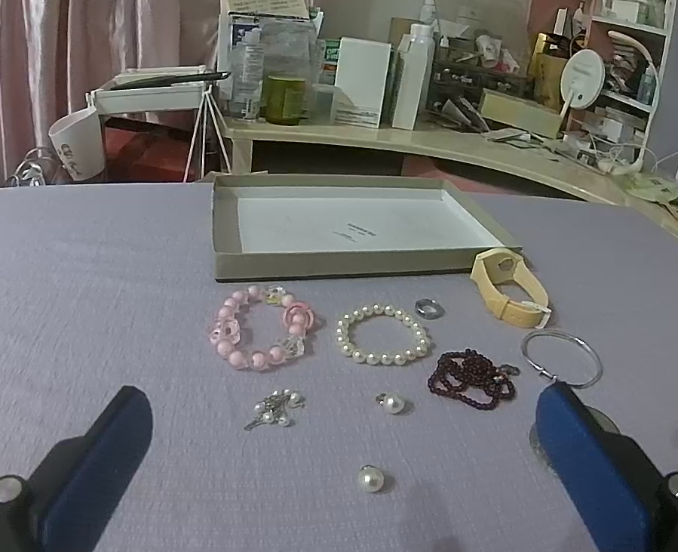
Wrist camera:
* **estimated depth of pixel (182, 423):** 25.1 centimeters
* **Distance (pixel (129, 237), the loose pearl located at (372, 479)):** 33.6 centimeters
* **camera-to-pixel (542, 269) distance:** 46.2 centimeters
